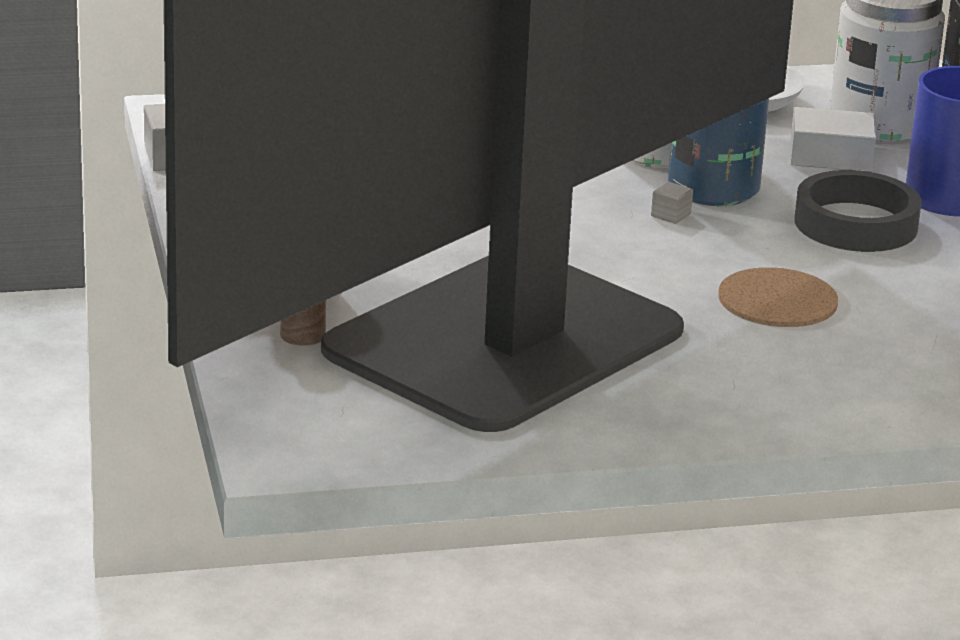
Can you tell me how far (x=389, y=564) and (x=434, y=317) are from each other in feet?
3.45

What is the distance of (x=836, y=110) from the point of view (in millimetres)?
2199

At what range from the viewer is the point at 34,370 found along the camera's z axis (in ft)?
10.69

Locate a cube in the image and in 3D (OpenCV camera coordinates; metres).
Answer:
(672, 202), at (0.145, -0.089, 2.062)

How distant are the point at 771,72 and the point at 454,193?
1.157ft

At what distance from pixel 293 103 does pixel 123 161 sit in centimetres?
104.7

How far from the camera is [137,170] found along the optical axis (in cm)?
216.3

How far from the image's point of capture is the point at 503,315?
184.4 centimetres

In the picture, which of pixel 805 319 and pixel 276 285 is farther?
pixel 805 319

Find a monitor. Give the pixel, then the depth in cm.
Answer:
[428, 160], 175.2 cm

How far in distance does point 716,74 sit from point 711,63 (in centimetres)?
1.3

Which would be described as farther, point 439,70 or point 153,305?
point 153,305

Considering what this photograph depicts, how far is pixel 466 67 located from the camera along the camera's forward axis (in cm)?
174.8

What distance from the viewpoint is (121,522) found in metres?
2.84

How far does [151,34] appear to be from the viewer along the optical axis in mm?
2598

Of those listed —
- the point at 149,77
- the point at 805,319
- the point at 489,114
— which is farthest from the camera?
the point at 149,77

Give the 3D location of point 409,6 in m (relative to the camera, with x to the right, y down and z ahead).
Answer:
(-0.043, -0.193, 1.684)

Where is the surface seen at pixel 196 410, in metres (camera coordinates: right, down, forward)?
(-0.190, 0.061, 1.826)

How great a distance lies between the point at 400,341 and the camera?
1865 millimetres
